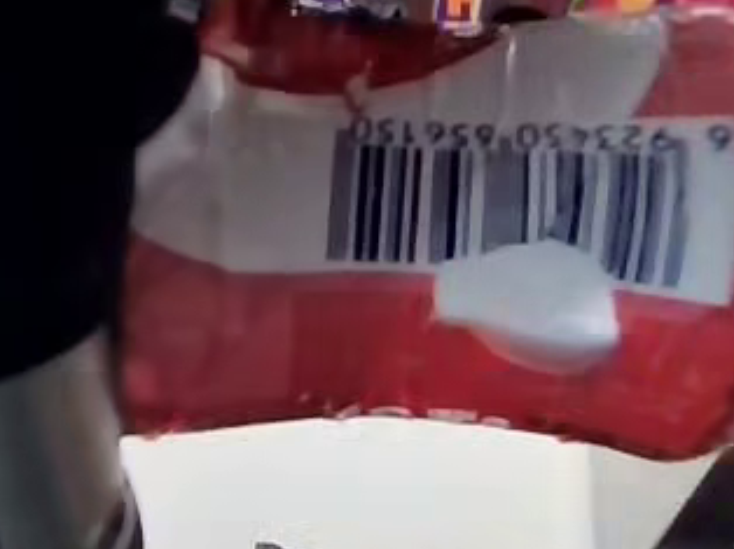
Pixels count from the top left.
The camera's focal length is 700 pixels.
- Estimate the camera's range to the spot at pixel 43,498. (Unit: cm) Use a full sentence.
- Looking through the camera, the spot at pixel 43,498 is about 7.1 cm away.
- What's the distance between the spot at pixel 239,17 and the spot at pixel 573,134? (Unit: cm) Use a full sentence.
- The spot at pixel 239,17 and the spot at pixel 573,134 are 4.5 cm apart.
- Can you tell if the spot at pixel 716,426 is more than 20 cm away from the camera?
- No
- Can you tell how far the spot at pixel 239,17 is from the camera? (Unit: cm) Use a full sentence.
- The estimated depth of the spot at pixel 239,17 from the camera is 9.0 cm.
- How far does the spot at pixel 524,407 lie from the point of view of this shot? (Unit: cm) Use a full sentence.
- Measured from the camera, the spot at pixel 524,407 is 9.5 cm away.
- The spot at pixel 573,134 — depth? (Unit: cm) Use a full sentence.
- In camera coordinates, the spot at pixel 573,134 has a depth of 8.9 cm.
- The spot at pixel 478,244 is how far from the camera? (Unit: cm) Use a full sentence.
- The camera is separated from the spot at pixel 478,244 by 9.0 cm.
- Report the depth value at the spot at pixel 569,167. (Unit: cm) Use a full sentence.
- In camera coordinates, the spot at pixel 569,167 has a depth of 8.9 cm.
